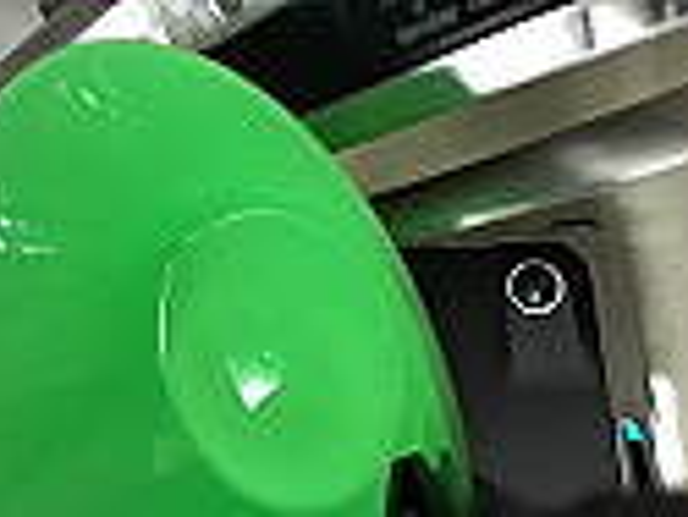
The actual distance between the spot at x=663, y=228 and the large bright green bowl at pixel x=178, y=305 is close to 69.7 cm.
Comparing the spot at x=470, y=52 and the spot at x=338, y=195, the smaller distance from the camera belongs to the spot at x=338, y=195.
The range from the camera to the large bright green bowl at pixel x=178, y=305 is 20.0 cm.
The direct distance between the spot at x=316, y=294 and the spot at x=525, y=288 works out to 38.8 cm.
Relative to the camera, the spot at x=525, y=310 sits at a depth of 50.7 cm.
